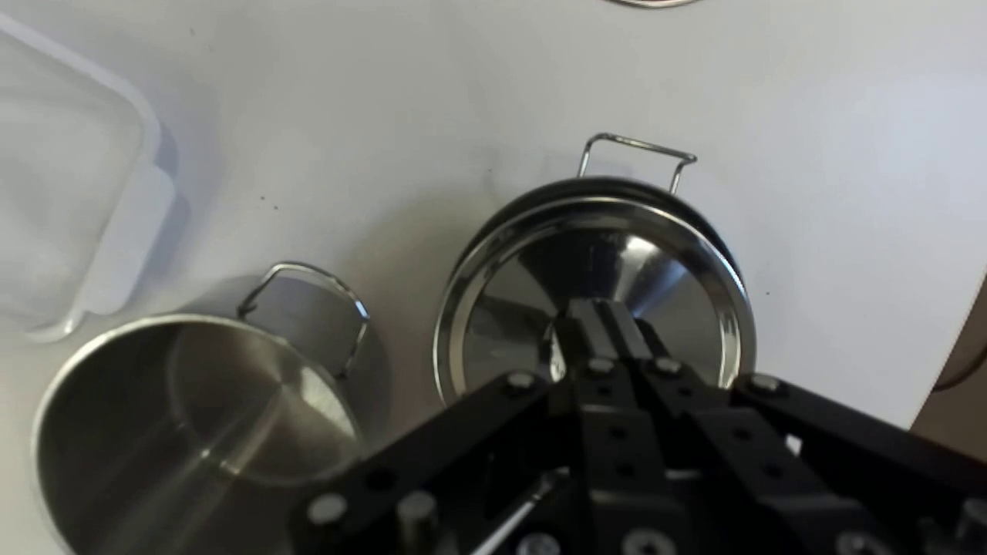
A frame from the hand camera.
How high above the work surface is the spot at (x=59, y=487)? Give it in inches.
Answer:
2.3in
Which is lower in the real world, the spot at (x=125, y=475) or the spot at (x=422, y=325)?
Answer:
the spot at (x=422, y=325)
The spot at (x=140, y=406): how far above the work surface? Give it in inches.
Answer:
0.9in
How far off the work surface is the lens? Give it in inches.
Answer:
8.5in
